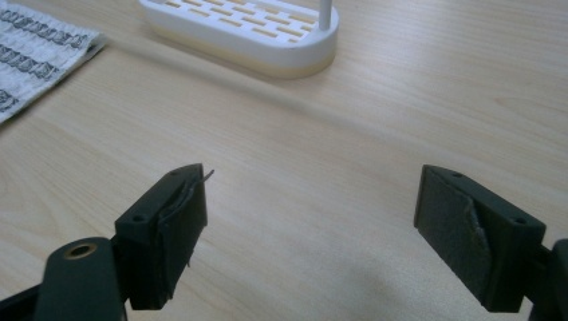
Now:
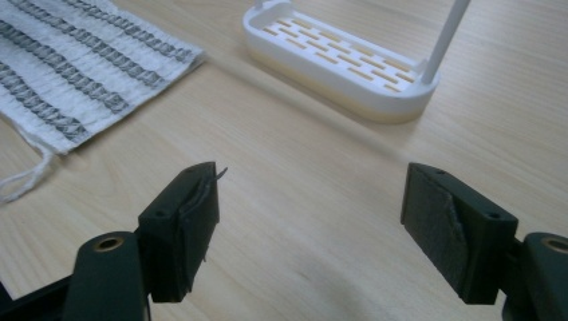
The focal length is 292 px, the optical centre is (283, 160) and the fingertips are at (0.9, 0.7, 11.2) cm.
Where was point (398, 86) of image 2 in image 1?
[302, 38]
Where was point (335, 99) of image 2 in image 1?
[241, 62]
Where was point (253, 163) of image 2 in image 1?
[157, 139]
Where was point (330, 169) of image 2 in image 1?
[236, 132]
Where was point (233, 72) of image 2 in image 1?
[137, 52]
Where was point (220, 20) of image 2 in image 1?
[123, 1]
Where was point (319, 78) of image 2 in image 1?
[221, 42]
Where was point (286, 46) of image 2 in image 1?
[188, 16]
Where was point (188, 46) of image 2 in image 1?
[85, 31]
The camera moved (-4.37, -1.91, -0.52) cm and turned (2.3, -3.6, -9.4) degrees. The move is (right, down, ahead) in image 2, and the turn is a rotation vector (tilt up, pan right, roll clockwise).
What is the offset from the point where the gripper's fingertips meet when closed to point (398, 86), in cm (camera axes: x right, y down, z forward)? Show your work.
Match in image 1: (302, 38)
Lens distortion: small
Corrected for the turn = (302, 38) rotated by (-2.3, 3.6, 9.4) degrees = (339, 57)
Disparity in x = 339 - 398 = -59 px
Pixels from centre = 339 - 283 = 56 px
Depth = (focal length · move right - pixels from centre · move ahead) / disparity = (292 · (-4.37) - 56 · (-0.52)) / (-59) = (-1276.04 - (-29.12)) / (-59) = -1246.92 / (-59) = 21.1 cm
Right of the camera = (x - centre x) · depth / focal length = (398 - 283) · 21.1 / 292 = 8.3 cm
Down from the camera = (y - centre y) · depth / focal length = (86 - 160) · 21.1 / 292 = -5.3 cm
Offset = (right, down, depth) - fingertips = (8.3, -5.3, 21.1) - (0.9, 0.7, 11.2) = (7.4, -6.0, 9.9) cm
Between the fingers? no
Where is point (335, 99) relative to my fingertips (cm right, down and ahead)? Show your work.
Match in image 1: (241, 62)
Lens distortion: small
Corrected for the turn = (241, 62) rotated by (-2.3, 3.6, 9.4) degrees = (275, 71)
Disparity in x = 275 - 335 = -60 px
Pixels from centre = 275 - 283 = -8 px
Depth = (focal length · move right - pixels from centre · move ahead) / disparity = (292 · (-4.37) - (-8) · (-0.52)) / (-60) = (-1276.04 - 4.16) / (-60) = -1280.2 / (-60) = 21.3 cm
Right of the camera = (x - centre x) · depth / focal length = (335 - 283) · 21.3 / 292 = 3.8 cm
Down from the camera = (y - centre y) · depth / focal length = (99 - 160) · 21.3 / 292 = -4.4 cm
Offset = (right, down, depth) - fingertips = (3.8, -4.4, 21.3) - (0.9, 0.7, 11.2) = (2.9, -5.1, 10.1) cm
Between the fingers? no
